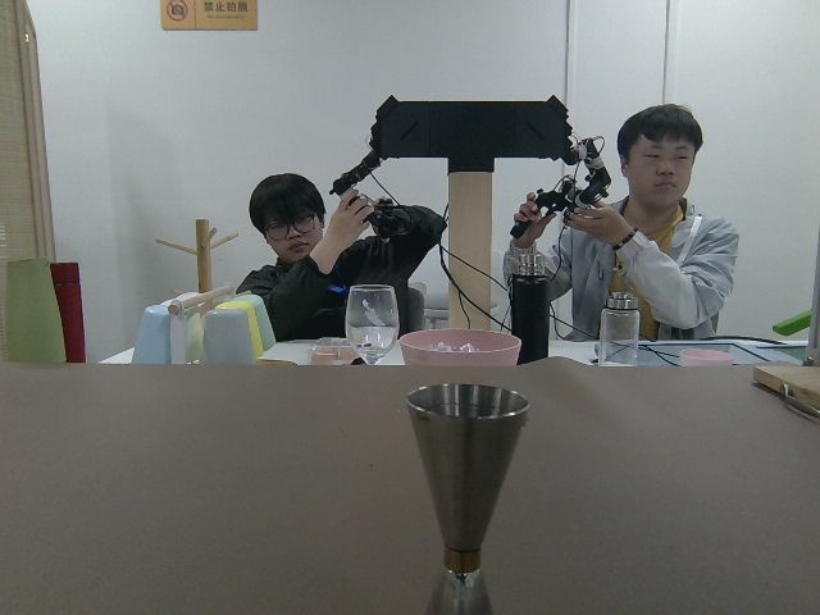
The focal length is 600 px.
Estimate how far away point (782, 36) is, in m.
2.553
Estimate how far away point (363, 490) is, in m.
0.414
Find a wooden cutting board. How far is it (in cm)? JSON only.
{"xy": [801, 378], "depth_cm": 63.7}
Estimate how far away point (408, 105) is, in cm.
130.1
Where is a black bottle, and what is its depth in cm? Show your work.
Position in the image: (528, 285)
Edge pixels: (511, 308), (547, 308)
Size in the image = 547 - 511 = 36 px
Physical size ≈ 6.5 cm
Distance from the camera = focal length × physical size / size in the image = 600 × 6.5 / 36 = 108.3 cm
